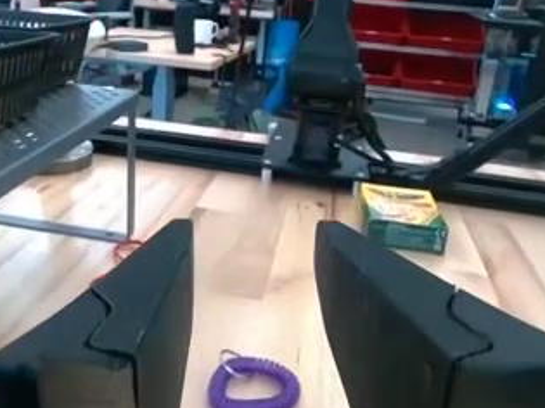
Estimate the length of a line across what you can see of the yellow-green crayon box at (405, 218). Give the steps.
Actual size ≈ 7.5 cm
Edges: (362, 213), (445, 223)
Apparent size = √((445 - 362)² + (223 - 213)²) = 84 px
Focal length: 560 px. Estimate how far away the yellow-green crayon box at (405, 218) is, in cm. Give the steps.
Distance = focal length · actual size / apparent size = 560 · 7.5 / 84 = 50.0 cm
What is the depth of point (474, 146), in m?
0.627
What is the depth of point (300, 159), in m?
0.680
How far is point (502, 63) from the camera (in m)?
3.535
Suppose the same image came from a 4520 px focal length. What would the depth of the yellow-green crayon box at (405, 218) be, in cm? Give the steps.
Distance = focal length · actual size / apparent size = 4520 · 7.5 / 84 = 403.6 cm
